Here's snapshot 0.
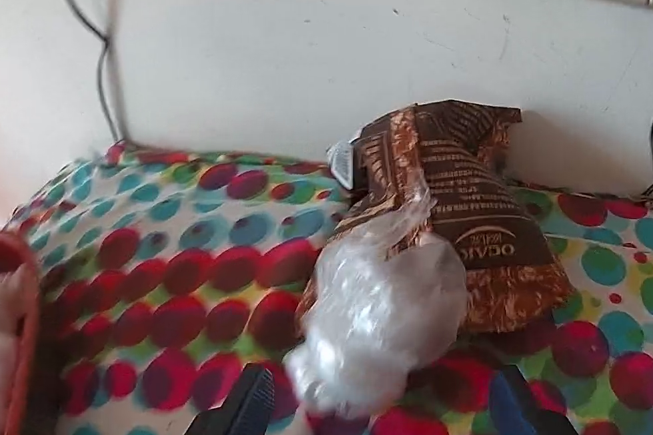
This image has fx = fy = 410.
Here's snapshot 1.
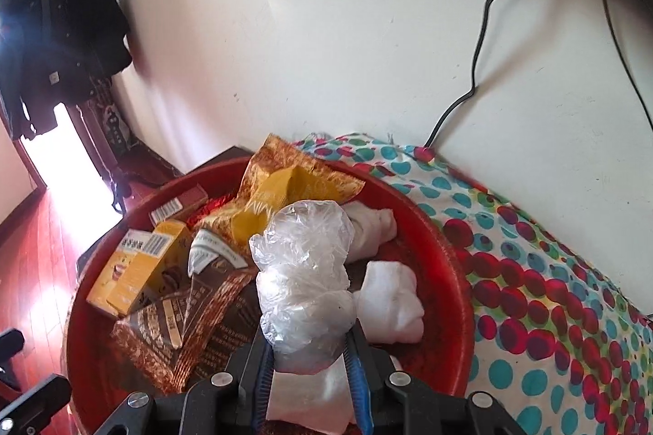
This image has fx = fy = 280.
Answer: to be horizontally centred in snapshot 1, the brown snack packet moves right.
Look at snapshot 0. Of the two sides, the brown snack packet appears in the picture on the right.
